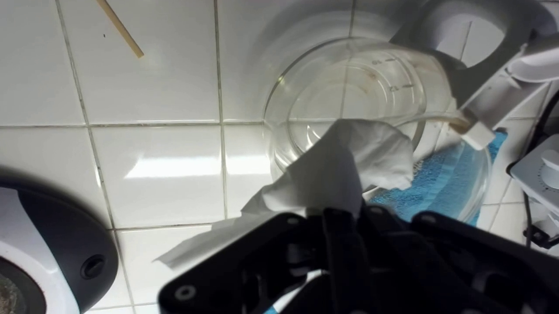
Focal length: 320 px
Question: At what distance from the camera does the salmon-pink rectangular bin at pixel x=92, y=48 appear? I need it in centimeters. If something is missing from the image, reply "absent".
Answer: absent

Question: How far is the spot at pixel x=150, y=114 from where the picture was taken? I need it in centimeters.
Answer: About 27.9 cm

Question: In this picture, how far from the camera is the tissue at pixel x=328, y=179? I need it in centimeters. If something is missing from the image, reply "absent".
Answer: About 14.6 cm

